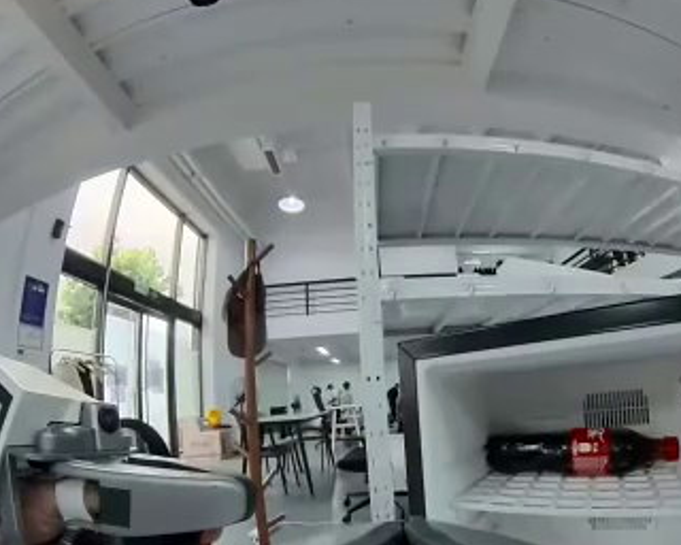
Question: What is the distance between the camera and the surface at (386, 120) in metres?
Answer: 1.64

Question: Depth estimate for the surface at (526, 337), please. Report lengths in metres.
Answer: 0.23

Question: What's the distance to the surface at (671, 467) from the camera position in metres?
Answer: 0.20

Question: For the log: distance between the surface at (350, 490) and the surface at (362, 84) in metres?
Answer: 2.74

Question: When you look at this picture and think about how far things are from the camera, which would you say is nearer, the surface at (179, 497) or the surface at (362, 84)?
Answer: surface at (179, 497)

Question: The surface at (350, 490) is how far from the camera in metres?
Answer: 2.18

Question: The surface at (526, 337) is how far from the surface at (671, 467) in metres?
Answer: 0.28

